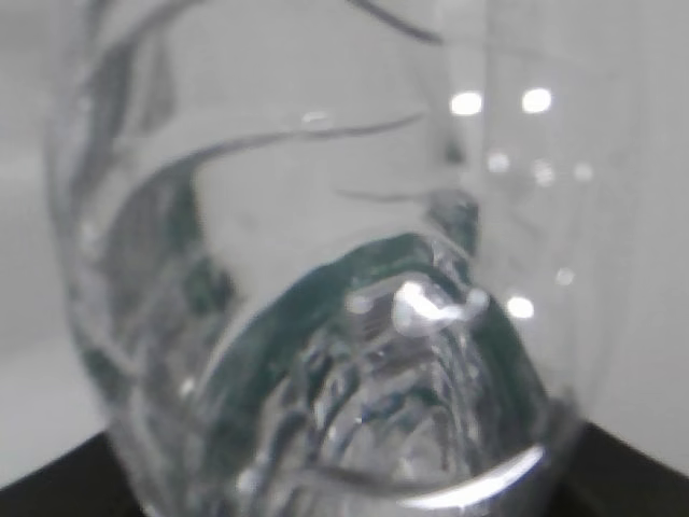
What's the depth of the spot at (x=649, y=415) in this frame?
=> Approximately 35.4 cm
please estimate depth for the spot at (x=22, y=289)
=> Approximately 20.6 cm
Tell me the distance from the camera to the spot at (x=79, y=320).
=> Approximately 22.4 cm
Quick one: depth of the spot at (x=6, y=428)?
=> Approximately 20.7 cm
How far is the spot at (x=672, y=29) from where the picture was taken?
=> Approximately 36.7 cm
